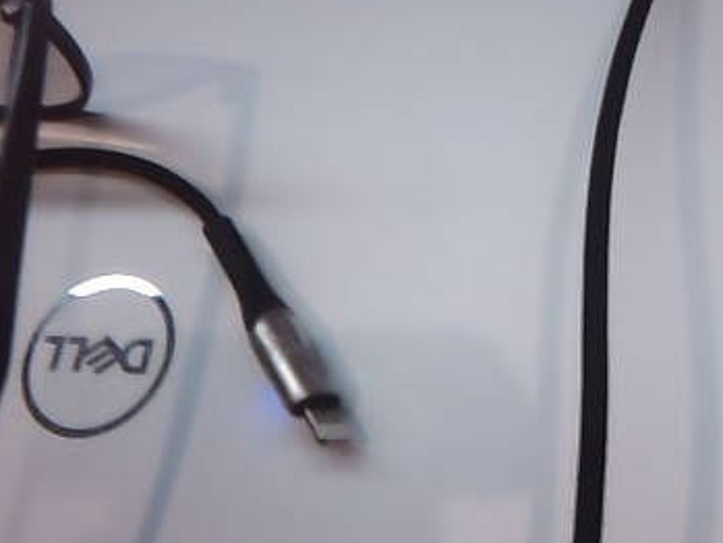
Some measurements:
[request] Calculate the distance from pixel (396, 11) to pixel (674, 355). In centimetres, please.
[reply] Approximately 9.6 cm
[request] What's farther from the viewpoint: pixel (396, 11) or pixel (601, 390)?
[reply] Pixel (396, 11)
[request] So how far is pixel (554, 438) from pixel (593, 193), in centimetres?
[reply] Approximately 4.5 cm
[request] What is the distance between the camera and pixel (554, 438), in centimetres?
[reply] Approximately 15.0 cm
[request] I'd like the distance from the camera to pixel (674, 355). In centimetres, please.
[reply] Approximately 14.9 cm
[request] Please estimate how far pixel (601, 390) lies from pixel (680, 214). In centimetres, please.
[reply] Approximately 3.5 cm
